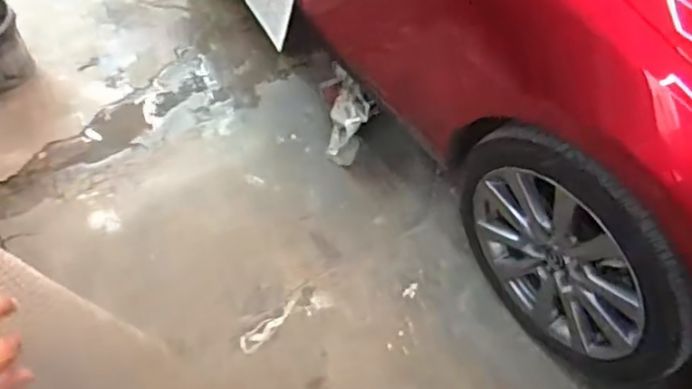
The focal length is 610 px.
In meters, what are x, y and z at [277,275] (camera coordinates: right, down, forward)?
(-0.185, 0.219, 1.659)

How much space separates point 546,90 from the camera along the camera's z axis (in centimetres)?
136.4

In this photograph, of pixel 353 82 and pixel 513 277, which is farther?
pixel 353 82

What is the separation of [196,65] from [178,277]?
802 millimetres

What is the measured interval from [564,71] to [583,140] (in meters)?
0.176

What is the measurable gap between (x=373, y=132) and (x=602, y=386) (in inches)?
36.60

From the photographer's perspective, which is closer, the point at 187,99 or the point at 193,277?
the point at 193,277

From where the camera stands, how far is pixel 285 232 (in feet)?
5.668

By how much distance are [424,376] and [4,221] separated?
4.184ft

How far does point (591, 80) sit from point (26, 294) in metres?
1.074

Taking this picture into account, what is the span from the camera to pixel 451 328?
5.487ft

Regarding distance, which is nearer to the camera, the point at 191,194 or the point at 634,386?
the point at 634,386

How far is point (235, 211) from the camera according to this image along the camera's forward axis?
1.748 meters

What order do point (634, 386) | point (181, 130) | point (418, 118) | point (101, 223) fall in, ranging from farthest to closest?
point (418, 118)
point (181, 130)
point (101, 223)
point (634, 386)

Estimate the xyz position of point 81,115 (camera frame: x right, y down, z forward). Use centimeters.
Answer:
(-83.7, -25.1, 194.2)

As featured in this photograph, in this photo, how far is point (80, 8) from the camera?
85.27 inches

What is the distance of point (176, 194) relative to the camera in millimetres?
1803

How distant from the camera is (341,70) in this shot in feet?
6.189

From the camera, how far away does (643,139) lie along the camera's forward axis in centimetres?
121.4

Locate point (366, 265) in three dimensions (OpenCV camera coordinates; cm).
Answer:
(5.7, 19.8, 170.4)

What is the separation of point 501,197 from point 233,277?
2.363ft

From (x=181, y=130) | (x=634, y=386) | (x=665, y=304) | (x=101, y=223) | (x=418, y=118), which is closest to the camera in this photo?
(x=665, y=304)

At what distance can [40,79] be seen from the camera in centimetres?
200.5
